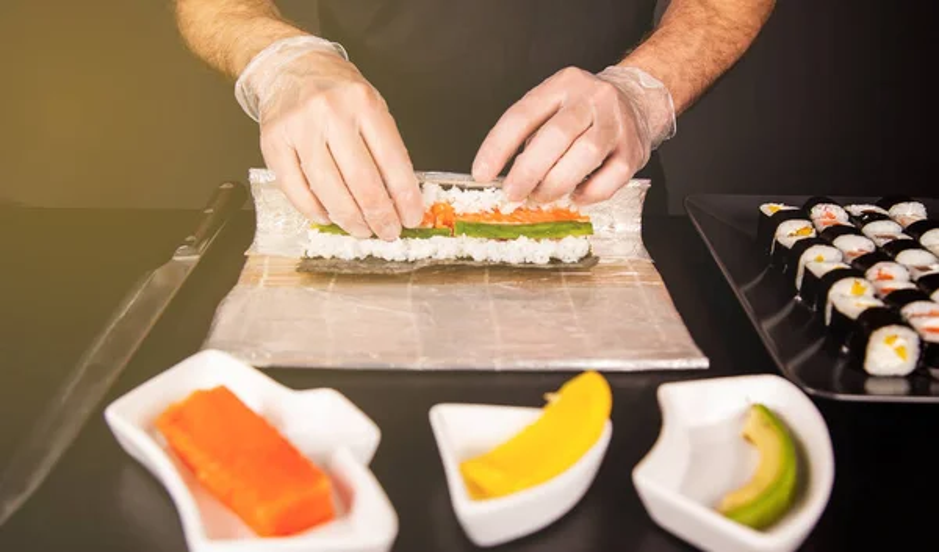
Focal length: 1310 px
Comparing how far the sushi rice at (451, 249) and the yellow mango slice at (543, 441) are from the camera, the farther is the sushi rice.
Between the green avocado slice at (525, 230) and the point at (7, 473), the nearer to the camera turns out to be the point at (7, 473).
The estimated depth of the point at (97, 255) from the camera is 81 cm.
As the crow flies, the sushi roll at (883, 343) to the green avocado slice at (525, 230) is 24 cm.
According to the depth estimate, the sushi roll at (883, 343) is 69 cm from the camera.
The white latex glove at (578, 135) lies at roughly 79 cm from the camera.
